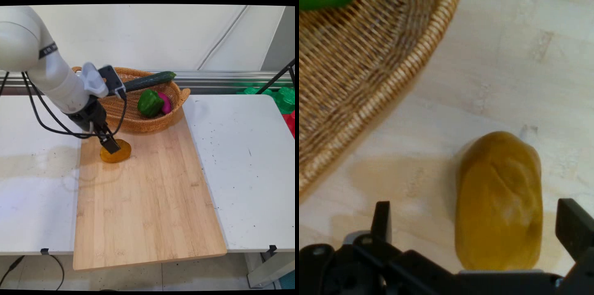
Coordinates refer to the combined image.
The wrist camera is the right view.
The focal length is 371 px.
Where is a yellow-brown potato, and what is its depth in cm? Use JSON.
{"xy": [499, 199], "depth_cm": 20.7}
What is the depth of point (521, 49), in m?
0.267
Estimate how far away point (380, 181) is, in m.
0.274
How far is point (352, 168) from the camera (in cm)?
27.9
